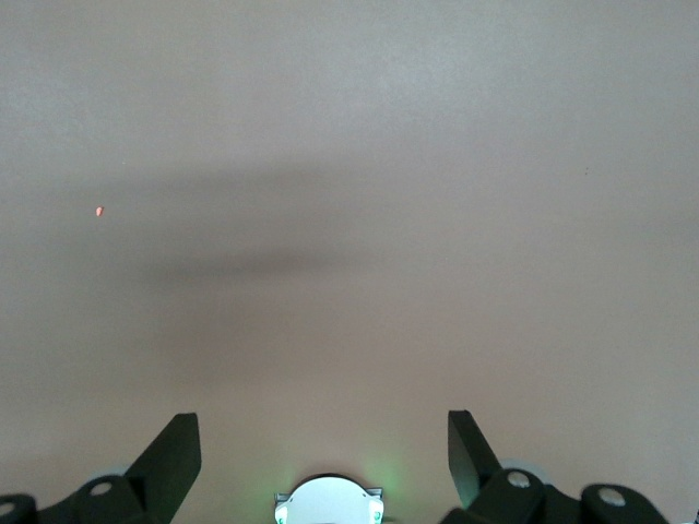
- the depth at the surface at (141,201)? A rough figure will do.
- 55 cm or so.
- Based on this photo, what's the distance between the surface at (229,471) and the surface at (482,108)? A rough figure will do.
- Around 67 cm, point to point.
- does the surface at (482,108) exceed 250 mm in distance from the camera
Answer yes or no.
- Yes.
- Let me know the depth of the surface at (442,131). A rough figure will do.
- Close to 54 cm.
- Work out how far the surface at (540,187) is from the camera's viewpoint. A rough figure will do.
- The surface at (540,187) sits about 57 cm away.
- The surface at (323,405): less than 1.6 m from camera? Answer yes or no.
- Yes.
